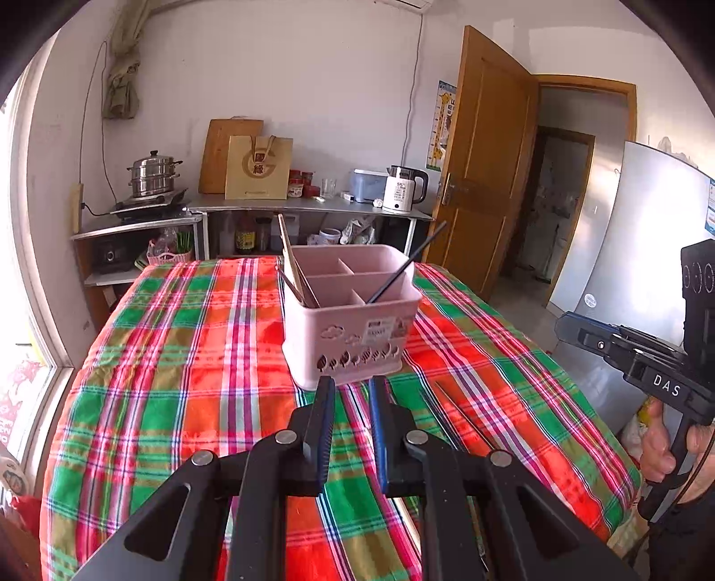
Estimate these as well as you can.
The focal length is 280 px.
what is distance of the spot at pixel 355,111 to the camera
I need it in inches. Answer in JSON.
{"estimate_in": 51.8}
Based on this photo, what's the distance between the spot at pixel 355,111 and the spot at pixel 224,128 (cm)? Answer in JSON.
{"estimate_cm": 76.7}
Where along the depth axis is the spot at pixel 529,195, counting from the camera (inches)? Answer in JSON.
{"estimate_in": 104.1}
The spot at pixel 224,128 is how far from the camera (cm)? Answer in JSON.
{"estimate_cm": 112.0}
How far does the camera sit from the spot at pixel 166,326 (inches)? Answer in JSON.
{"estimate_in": 13.8}
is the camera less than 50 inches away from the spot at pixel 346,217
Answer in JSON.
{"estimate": false}
